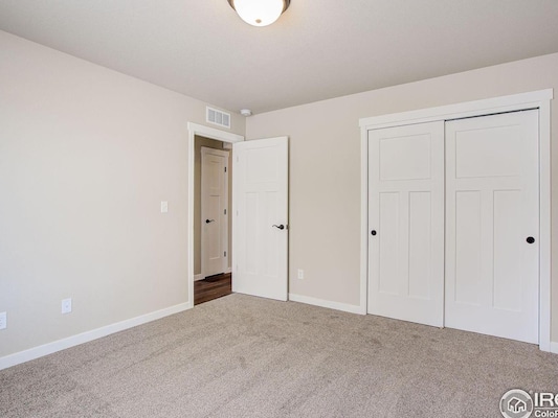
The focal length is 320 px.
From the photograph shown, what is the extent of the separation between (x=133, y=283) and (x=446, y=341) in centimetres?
299

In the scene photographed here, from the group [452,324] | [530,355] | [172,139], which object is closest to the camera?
[530,355]

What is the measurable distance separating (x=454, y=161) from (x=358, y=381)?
219 cm

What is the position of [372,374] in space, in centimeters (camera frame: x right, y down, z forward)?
(65, 116, 220)

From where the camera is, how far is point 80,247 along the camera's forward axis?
286 cm

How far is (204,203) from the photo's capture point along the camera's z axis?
219 inches

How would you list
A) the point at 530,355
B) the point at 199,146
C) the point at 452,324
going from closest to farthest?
the point at 530,355, the point at 452,324, the point at 199,146

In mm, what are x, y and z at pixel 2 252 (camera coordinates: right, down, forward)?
(-2006, 319, 2442)

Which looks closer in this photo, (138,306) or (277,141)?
(138,306)

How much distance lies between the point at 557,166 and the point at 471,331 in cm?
161

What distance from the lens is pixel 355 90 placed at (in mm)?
3490

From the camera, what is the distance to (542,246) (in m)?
2.56

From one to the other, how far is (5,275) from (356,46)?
10.3 ft

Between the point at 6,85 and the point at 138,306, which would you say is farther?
the point at 138,306

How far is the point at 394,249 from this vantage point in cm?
336

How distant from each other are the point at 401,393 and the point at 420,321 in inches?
54.5

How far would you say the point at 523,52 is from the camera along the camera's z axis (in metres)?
2.56

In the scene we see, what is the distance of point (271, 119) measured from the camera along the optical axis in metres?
4.30

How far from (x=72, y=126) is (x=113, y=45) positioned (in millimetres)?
764

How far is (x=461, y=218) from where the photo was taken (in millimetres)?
3001

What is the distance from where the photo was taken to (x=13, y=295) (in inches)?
98.0

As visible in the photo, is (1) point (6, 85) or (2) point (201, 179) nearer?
(1) point (6, 85)

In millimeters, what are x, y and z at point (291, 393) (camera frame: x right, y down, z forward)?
(81, 1154, 1986)
